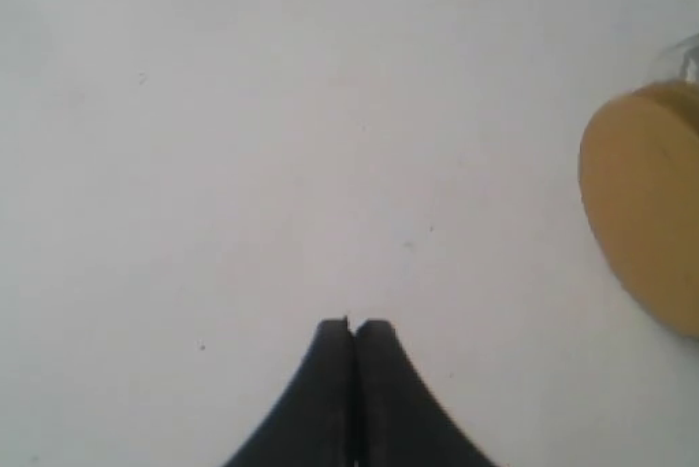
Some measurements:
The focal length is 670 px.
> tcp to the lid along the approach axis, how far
115 mm more.
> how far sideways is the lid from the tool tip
Best guess: 111 mm to the right.
